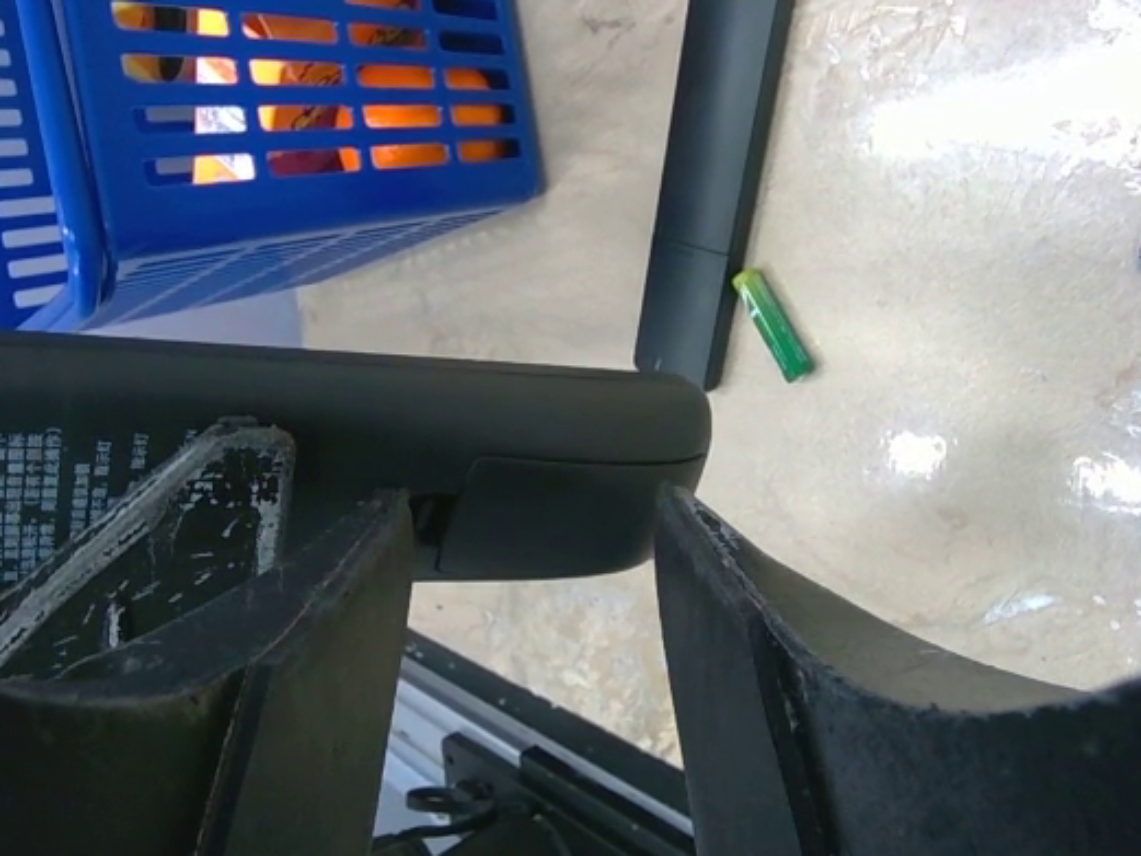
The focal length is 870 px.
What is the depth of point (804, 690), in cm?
6.7
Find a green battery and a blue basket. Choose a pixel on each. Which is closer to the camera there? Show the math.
Green battery: pixel (750, 285), depth ≈ 30.6 cm
Blue basket: pixel (64, 149), depth ≈ 23.6 cm
Depths: 23.6 < 30.6
Answer: blue basket
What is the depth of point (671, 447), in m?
0.172
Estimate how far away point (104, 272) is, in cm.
24.6
